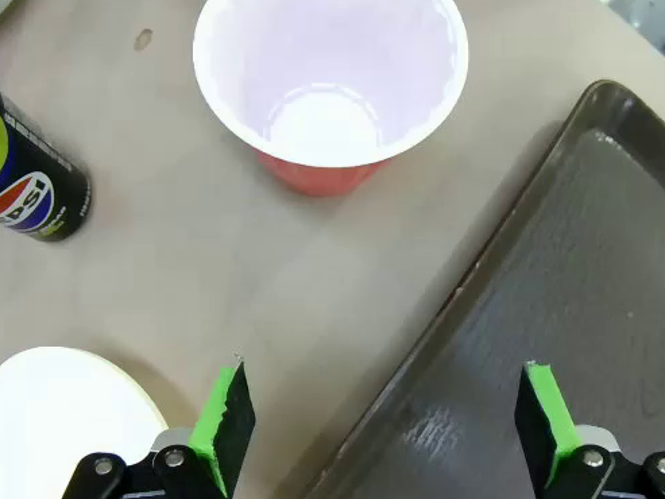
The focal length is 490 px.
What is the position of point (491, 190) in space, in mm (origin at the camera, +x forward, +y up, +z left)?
(262, 33, -89)

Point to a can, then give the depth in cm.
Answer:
(7, 174), 16.5 cm

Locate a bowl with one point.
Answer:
[69, 444]

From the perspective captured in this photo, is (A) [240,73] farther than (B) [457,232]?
No

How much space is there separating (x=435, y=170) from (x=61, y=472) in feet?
0.812

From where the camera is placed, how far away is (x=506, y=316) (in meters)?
0.250

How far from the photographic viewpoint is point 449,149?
26.5cm

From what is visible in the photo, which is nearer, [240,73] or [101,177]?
[240,73]

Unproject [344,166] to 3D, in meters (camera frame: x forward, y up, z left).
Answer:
(0.151, 0.026, -0.004)

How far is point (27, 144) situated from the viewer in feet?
0.573

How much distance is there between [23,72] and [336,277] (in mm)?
246

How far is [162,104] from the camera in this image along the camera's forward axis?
10.36 inches

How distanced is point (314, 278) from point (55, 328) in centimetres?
15.0

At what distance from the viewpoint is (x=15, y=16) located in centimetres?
27.0

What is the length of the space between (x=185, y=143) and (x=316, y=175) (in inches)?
4.37

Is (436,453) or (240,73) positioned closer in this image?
(240,73)

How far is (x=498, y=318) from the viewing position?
9.83 inches

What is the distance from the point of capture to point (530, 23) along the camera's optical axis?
0.919ft

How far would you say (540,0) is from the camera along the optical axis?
28.4 cm

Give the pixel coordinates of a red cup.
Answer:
(331, 54)
